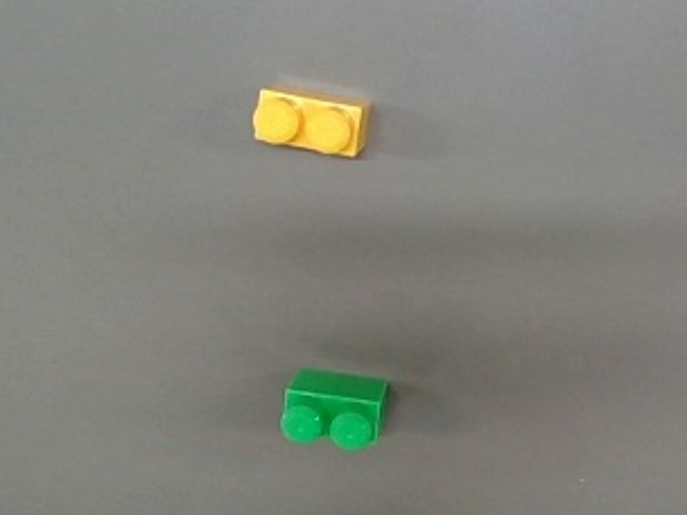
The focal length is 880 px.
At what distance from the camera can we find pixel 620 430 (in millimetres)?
602

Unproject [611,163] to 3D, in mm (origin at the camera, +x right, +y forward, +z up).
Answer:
(174, 553, 61)

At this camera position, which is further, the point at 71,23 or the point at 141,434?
the point at 141,434

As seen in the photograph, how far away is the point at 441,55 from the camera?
55.4 centimetres

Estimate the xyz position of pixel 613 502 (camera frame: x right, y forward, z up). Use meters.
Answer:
(0.195, 0.618, -0.178)

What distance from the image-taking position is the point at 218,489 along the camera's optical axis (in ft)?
2.186

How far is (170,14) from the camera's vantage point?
1.895 ft

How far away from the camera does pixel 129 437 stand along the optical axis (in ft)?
2.184

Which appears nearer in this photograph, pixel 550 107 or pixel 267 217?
pixel 550 107

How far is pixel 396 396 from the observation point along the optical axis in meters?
0.623

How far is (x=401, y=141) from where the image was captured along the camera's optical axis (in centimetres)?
57.3

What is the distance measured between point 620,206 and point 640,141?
0.045m

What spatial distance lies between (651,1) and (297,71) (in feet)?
0.756

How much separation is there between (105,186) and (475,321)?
26.4 cm

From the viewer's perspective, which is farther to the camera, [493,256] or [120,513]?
[120,513]

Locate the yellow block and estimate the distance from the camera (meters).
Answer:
(312, 125), 0.539 meters

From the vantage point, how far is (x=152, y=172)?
1.996 feet

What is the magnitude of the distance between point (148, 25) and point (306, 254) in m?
0.178
